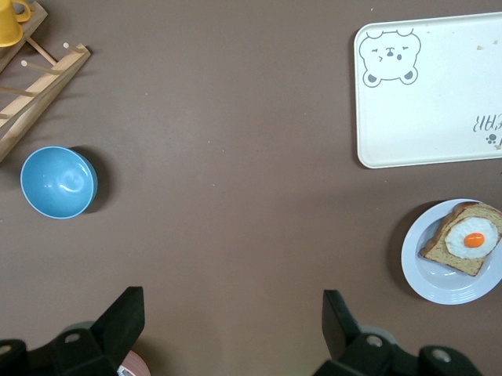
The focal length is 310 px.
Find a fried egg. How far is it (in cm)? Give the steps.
Location: (471, 239)
Opposite edges: (471, 217), (471, 258)
Span in the image = 258 - 217 = 41 px
Physical span: about 7.8 cm
Depth = focal length * physical span / span in the image = 310 * 7.8 / 41 = 59.0 cm
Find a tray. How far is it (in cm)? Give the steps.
Location: (429, 74)
Opposite edges: (424, 20), (436, 162)
Span in the image = sqrt((436 - 424)^2 + (162 - 20)^2) = 143 px
Physical span: about 26.6 cm
Depth = focal length * physical span / span in the image = 310 * 26.6 / 143 = 57.7 cm
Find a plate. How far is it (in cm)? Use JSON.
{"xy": [434, 281], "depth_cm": 61.7}
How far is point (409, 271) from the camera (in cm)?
60.8
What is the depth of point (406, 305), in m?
0.649
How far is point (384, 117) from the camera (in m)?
0.584
